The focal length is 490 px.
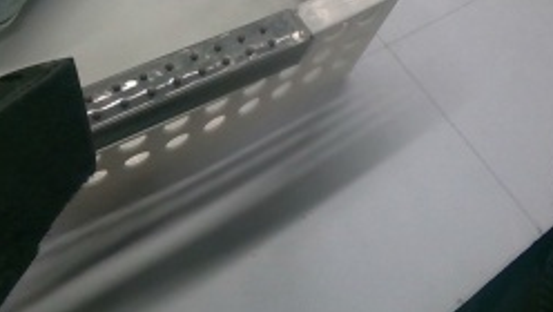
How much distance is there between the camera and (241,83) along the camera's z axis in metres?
0.12

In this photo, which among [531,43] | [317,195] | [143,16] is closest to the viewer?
[317,195]

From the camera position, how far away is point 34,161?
7.4cm

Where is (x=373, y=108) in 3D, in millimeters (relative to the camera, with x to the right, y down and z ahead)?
(43, -22, 213)

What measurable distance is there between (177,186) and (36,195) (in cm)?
11.3

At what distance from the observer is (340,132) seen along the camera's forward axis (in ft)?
0.68

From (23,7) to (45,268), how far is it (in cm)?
11.3

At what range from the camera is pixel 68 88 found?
0.08 m

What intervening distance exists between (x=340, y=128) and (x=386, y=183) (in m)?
0.03

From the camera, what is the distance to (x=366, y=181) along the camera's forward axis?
0.20 m

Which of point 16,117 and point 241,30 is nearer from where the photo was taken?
point 16,117

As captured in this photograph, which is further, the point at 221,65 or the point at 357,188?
the point at 357,188

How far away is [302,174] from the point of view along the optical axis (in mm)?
197

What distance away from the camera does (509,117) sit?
0.22 m

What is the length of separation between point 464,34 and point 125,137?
0.19m

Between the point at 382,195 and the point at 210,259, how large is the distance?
7.3 centimetres

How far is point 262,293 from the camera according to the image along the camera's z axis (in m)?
0.18

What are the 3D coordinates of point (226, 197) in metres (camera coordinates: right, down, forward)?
(-0.019, 0.016, 0.189)

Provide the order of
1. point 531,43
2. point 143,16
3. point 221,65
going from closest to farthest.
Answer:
point 221,65, point 143,16, point 531,43

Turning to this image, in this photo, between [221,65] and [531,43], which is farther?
[531,43]

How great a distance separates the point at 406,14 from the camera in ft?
0.78

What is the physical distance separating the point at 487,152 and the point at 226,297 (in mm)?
128

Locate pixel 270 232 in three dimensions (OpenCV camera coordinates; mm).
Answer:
(-2, 29, 186)
